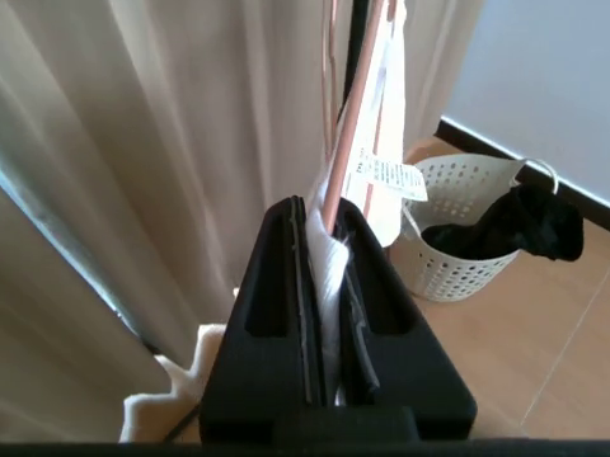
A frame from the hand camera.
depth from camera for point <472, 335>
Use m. 1.325 m
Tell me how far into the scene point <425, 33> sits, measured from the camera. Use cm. 120.2 cm
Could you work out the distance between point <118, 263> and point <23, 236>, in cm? 20.9 cm
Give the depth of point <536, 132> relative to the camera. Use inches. 59.7 in
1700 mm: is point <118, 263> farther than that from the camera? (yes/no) no
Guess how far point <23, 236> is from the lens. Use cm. 53.9 cm
